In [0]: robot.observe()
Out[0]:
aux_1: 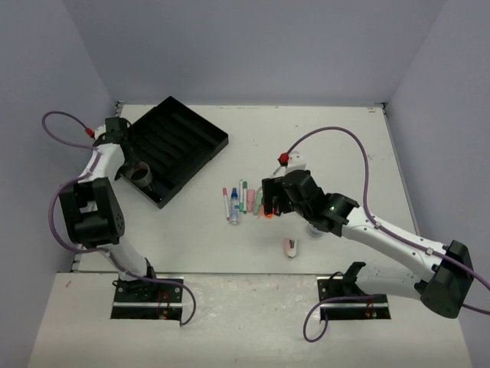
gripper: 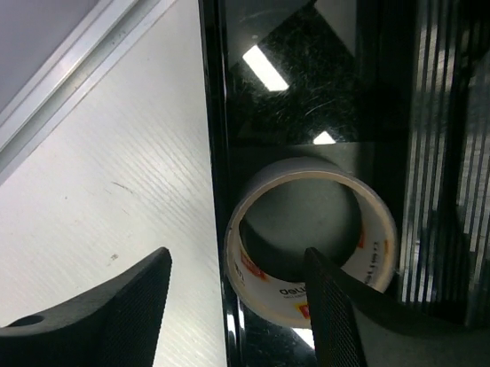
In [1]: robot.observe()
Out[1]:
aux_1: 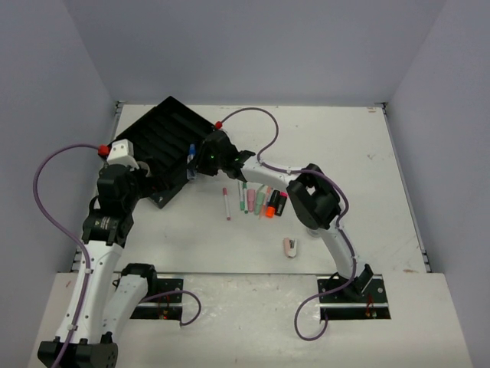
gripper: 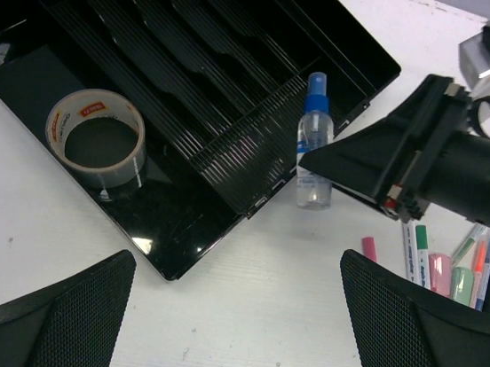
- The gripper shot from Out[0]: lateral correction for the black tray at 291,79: Right 1.2 inches
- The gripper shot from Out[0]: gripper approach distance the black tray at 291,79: 4.0 inches
